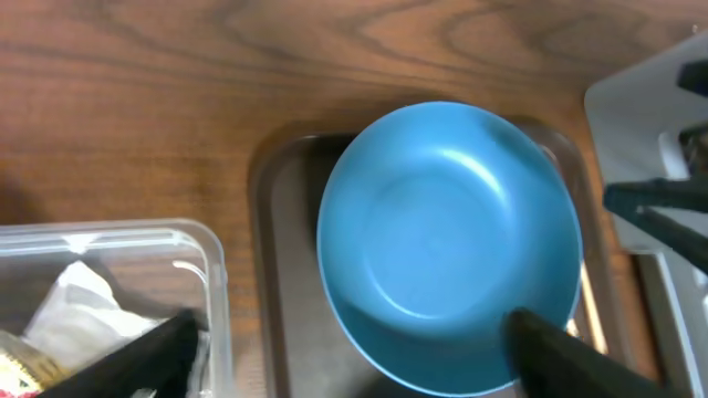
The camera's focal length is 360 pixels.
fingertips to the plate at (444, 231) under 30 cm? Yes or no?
yes
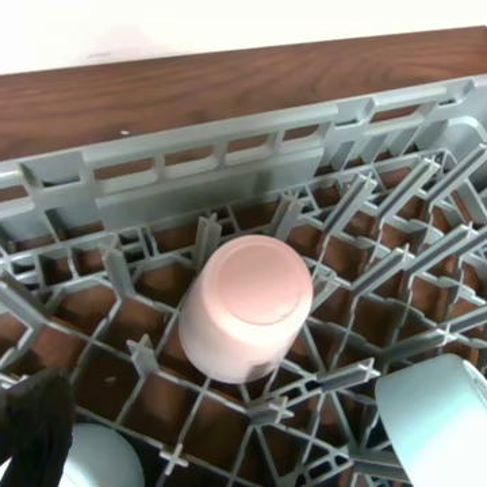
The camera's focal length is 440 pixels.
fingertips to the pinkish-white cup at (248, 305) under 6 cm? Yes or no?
no
